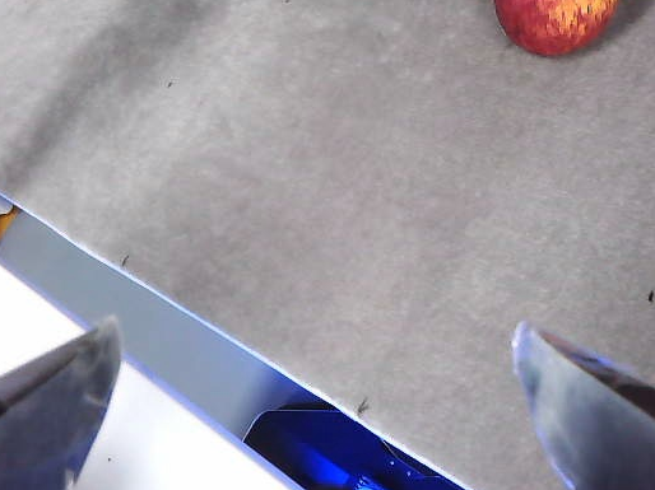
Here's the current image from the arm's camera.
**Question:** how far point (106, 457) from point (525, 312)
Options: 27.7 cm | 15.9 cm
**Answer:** 27.7 cm

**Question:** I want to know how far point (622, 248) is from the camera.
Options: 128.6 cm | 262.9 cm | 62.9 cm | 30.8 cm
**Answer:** 30.8 cm

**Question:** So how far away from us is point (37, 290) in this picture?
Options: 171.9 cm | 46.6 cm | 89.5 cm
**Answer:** 46.6 cm

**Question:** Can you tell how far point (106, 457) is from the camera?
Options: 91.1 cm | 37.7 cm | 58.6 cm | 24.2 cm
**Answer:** 37.7 cm

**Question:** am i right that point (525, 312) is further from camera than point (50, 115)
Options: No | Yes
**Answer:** No

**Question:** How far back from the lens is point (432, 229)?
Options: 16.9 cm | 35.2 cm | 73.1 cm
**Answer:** 35.2 cm

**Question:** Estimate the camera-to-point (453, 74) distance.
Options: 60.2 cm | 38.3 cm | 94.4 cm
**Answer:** 38.3 cm

